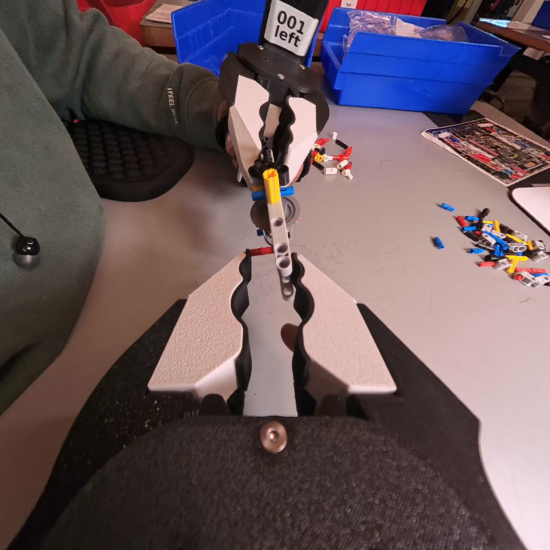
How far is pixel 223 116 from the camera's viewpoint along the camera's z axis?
0.236 meters

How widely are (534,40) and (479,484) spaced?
2.188m

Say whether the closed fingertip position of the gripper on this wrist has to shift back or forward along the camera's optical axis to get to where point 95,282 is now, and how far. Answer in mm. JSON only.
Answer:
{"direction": "forward", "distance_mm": 44}

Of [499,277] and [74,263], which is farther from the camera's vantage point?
[499,277]

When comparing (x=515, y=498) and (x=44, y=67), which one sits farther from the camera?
(x=44, y=67)

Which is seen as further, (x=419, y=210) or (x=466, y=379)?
(x=419, y=210)

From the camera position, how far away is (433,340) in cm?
19.1

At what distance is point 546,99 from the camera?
145.6 cm

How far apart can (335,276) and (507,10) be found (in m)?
5.665

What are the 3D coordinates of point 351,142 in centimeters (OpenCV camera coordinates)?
(12.4, -21.4, 37.1)

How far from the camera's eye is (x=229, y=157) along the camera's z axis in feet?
1.038

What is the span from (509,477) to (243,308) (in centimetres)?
19.8

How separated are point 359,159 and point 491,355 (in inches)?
11.31

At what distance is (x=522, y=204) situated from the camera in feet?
0.994

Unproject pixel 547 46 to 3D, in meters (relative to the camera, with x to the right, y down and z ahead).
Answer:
(1.380, -1.156, 1.168)

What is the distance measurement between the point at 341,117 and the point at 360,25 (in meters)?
0.235

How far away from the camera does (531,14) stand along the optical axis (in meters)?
3.053

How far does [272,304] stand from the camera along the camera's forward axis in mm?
198

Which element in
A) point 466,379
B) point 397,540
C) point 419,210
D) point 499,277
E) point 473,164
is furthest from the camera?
point 473,164

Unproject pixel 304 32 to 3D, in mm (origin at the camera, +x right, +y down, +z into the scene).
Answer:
(25, -204, 194)

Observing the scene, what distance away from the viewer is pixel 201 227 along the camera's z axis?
9.52 inches

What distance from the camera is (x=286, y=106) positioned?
7.09 inches

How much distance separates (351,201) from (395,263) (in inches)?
3.86

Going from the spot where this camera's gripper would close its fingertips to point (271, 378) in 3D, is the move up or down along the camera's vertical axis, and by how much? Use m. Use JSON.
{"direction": "down", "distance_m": 0.088}

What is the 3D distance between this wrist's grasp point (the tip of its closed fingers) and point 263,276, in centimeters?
6.4

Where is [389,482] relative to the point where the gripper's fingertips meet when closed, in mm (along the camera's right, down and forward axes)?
(22, 53, -109)

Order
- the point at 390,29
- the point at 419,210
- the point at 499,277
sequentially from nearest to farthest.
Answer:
the point at 499,277, the point at 419,210, the point at 390,29
